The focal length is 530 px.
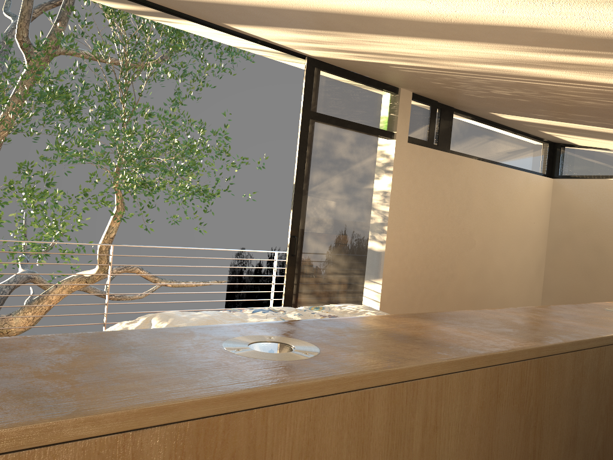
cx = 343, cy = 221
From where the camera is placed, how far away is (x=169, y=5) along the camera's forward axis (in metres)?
3.51

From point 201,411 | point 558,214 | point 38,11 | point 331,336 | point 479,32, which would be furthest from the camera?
point 38,11

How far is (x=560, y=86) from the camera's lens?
3.54 m

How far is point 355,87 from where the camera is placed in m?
4.71

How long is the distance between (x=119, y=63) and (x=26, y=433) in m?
12.3

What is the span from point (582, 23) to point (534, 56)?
690 millimetres

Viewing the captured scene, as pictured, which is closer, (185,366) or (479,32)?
(185,366)

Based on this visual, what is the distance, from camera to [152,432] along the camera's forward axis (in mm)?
504

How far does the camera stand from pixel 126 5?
151 inches

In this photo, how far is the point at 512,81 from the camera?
12.1 feet

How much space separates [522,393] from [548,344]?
0.11 metres

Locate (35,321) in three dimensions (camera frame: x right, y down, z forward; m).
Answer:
(-5.92, 1.92, 10.16)

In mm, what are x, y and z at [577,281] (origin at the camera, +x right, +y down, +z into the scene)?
(2924, 739, 6618)

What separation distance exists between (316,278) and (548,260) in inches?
148

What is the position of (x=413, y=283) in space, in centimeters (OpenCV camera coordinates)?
(71, 62, 533)

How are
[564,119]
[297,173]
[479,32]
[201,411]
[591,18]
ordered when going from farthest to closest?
[564,119], [297,173], [479,32], [591,18], [201,411]

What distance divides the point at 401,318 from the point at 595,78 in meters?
2.67

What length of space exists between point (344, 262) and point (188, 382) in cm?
419

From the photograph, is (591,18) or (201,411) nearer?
(201,411)

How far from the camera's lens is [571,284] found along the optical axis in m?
6.67

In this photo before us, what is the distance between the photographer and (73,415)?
1.52ft

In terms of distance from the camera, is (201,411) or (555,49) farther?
(555,49)

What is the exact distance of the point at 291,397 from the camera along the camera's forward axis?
23.9 inches
